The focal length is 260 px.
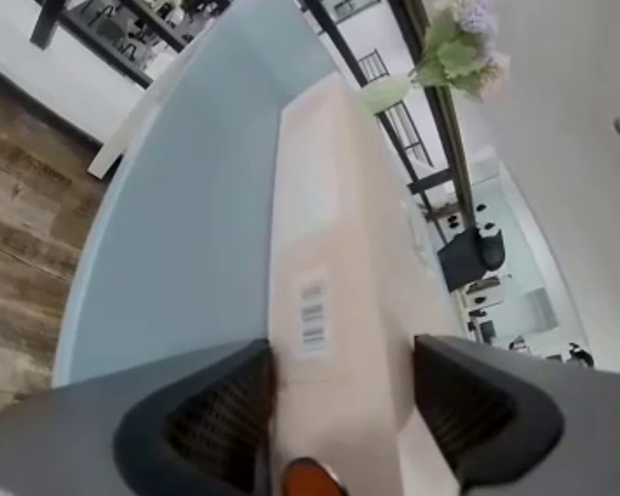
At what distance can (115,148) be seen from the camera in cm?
58.5

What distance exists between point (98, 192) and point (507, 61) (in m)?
1.00

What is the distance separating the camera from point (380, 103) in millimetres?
412

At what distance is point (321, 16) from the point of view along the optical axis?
47.6 centimetres

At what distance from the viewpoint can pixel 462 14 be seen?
0.760ft

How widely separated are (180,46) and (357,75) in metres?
0.49

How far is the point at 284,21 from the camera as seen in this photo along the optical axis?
289mm

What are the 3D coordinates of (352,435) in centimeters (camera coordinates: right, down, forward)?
(1.3, 6.1, 7.6)

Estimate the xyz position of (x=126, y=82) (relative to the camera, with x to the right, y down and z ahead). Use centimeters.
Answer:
(-59.9, -50.2, 64.7)

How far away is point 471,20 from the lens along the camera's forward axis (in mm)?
228

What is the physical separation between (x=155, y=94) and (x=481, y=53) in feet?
2.07

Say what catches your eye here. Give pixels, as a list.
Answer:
- barcode label (314, 312)

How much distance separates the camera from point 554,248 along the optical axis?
7.657ft

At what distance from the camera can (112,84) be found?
619 mm
